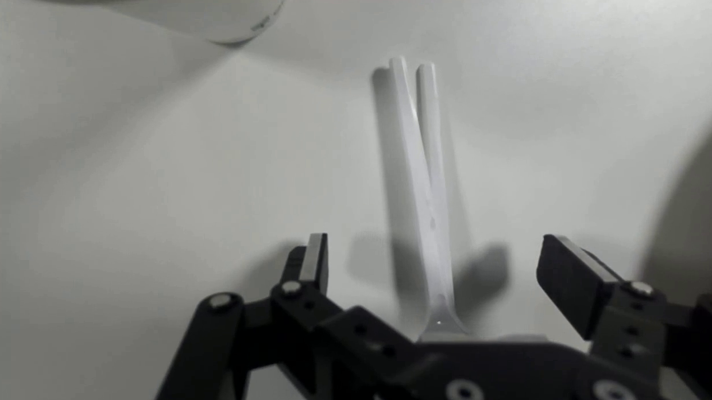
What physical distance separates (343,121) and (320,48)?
30 millimetres

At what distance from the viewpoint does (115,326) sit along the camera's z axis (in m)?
0.19

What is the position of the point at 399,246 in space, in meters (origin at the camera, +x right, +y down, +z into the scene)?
(0.020, 0.021, 0.187)

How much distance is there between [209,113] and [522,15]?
134 mm

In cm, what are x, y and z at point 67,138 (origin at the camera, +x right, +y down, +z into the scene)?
(-11.8, -2.5, 17.5)

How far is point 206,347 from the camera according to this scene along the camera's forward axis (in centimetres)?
9.3

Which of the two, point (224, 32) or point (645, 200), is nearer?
point (224, 32)

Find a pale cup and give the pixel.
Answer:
[227,16]

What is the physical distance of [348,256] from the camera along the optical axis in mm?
187

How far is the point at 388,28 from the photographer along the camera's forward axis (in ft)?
0.56

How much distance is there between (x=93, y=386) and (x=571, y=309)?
20.5 cm

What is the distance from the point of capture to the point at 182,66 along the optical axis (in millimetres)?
171

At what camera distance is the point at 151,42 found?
0.17m

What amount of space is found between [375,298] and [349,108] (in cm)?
8.5

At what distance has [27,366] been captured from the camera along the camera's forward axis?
0.627 feet

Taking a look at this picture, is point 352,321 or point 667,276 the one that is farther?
point 667,276

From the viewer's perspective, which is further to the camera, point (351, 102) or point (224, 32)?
point (351, 102)

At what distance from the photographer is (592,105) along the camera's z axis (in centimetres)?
17.9
